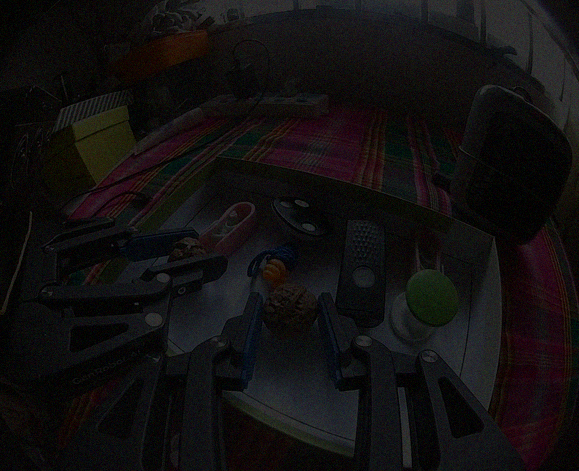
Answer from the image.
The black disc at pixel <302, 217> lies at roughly 6 inches from the camera.
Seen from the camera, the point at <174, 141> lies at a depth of 13 inches.
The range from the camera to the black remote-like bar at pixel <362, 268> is 5 inches.
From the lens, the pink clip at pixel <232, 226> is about 6 inches away.
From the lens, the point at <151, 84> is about 13 inches away.
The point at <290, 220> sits 6 inches from the camera.
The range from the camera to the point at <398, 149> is 10 inches.
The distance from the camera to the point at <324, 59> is 14 inches.
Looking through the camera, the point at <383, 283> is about 4 inches away.
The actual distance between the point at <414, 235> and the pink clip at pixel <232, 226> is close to 5 inches.
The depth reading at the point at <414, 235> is 5 inches.
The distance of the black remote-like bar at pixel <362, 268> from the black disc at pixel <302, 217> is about 2 inches.
